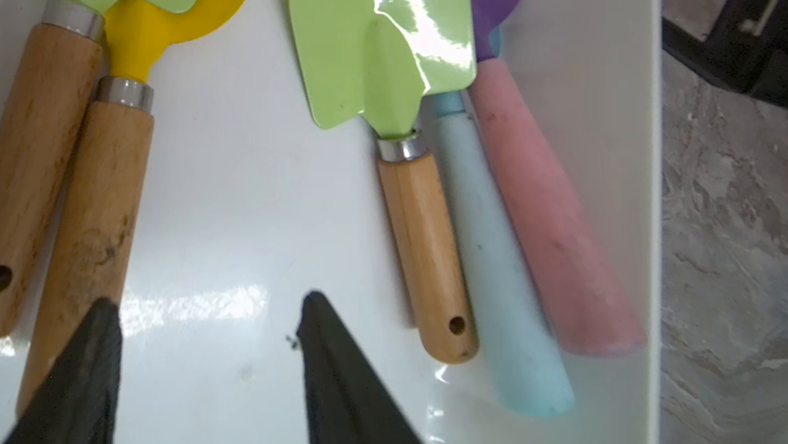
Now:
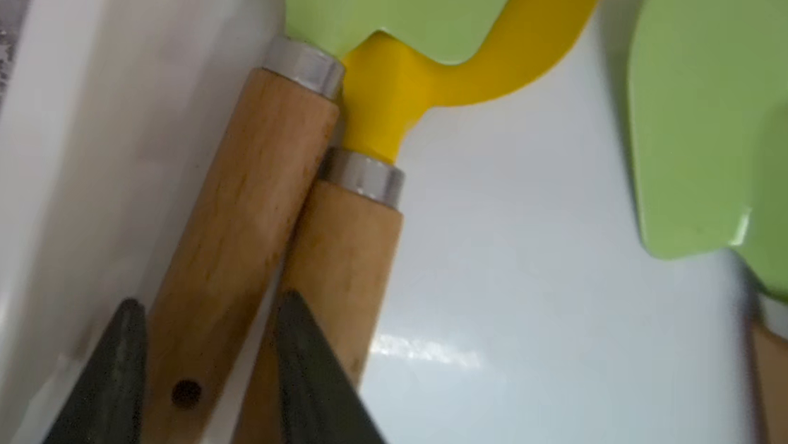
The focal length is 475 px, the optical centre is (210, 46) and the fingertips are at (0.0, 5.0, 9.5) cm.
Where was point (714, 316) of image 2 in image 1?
[359, 161]
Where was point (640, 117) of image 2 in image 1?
[299, 37]
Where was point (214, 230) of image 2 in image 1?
[11, 146]
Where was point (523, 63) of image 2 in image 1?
[222, 10]
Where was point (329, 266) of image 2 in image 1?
[100, 156]
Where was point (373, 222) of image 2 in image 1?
[130, 120]
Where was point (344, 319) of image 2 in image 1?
[113, 190]
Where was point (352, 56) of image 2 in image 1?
[110, 11]
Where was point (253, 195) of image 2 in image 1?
[40, 114]
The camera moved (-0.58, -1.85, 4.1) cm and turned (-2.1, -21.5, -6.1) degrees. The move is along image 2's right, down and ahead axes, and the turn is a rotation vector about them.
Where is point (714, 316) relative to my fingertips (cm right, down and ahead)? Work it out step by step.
Match in image 1: (359, 161)
Lens distortion: small
Corrected for the turn = (359, 161) rotated by (2.1, 21.5, 6.1) degrees = (573, 195)
Parallax in x = 573 - 714 = -141 px
Pixels from centre = 573 - 210 = 363 px
Depth = (focal length * move right - pixels from centre * move ahead) / parallax = (475 * (-0.58) - 363 * 4.1) / (-141) = (-275.5 - 1488.3) / (-141) = -1763.8 / (-141) = 12.5 cm
Right of the camera ≈ 13.3 cm
Down from the camera ≈ 6.6 cm
Offset = (right, down, depth) - fingertips = (13.3, 6.6, 12.5) - (0.0, 5.0, 9.5) = (13.3, 1.6, 3.0) cm
Between the fingers? no
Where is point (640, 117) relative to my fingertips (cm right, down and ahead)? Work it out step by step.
Match in image 1: (299, 37)
Lens distortion: small
Corrected for the turn = (299, 37) rotated by (2.1, 21.5, 6.1) degrees = (510, 38)
Parallax in x = 510 - 640 = -130 px
Pixels from centre = 510 - 210 = 300 px
Depth = (focal length * move right - pixels from centre * move ahead) / parallax = (475 * (-0.58) - 300 * 4.1) / (-130) = (-275.5 - 1230) / (-130) = -1505.5 / (-130) = 11.6 cm
Right of the camera = (x - centre x) * depth / focal length = (640 - 210) * 11.6 / 475 = 10.5 cm
Down from the camera = (y - centre y) * depth / focal length = (117 - 46) * 11.6 / 475 = 1.7 cm
Offset = (right, down, depth) - fingertips = (10.5, 1.7, 11.6) - (0.0, 5.0, 9.5) = (10.5, -3.3, 2.1) cm
Between the fingers? no
